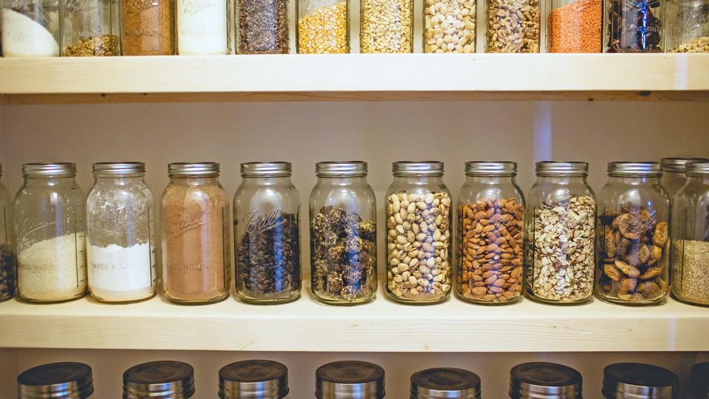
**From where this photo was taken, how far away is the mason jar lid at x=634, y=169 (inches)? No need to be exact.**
58

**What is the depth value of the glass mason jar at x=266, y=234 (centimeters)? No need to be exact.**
148

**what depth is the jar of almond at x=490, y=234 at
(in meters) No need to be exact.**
1.46

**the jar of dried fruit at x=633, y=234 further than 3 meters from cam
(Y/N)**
N

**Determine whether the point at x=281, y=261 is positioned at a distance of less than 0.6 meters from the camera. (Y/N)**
N

